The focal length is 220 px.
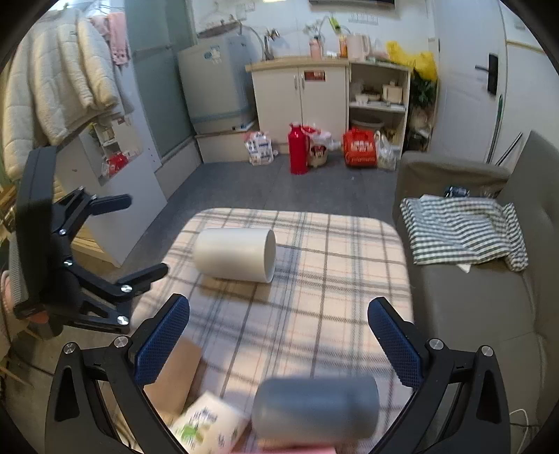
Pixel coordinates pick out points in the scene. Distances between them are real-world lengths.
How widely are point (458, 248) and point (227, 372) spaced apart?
67.2 cm

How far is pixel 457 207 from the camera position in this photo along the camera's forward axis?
1.840 ft

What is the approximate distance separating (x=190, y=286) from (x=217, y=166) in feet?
5.355

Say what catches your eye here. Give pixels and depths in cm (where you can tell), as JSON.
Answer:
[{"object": "grey cup", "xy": [316, 407], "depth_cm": 12.7}, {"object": "tissue pack", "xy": [209, 424]}, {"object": "checked cloth", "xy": [461, 231], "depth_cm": 51.4}, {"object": "white cup", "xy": [234, 254], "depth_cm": 25.8}, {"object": "grey sofa", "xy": [471, 297]}]

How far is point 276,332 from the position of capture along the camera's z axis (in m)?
0.241

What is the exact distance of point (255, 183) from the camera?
1.456 m

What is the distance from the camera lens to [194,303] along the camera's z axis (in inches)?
10.94

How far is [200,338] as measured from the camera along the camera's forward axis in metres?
0.240

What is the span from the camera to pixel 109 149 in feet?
2.788

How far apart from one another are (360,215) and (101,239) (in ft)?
4.751

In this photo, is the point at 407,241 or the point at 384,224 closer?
the point at 384,224

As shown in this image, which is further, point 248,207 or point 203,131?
point 203,131

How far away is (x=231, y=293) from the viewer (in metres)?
0.287

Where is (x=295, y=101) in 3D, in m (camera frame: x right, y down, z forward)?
(0.118, -0.992, 1.383)

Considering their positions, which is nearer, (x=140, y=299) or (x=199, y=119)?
(x=140, y=299)

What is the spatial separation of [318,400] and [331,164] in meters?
1.603

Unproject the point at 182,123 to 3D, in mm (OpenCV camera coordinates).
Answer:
(-808, -930, 1498)

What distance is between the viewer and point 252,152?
1.599m
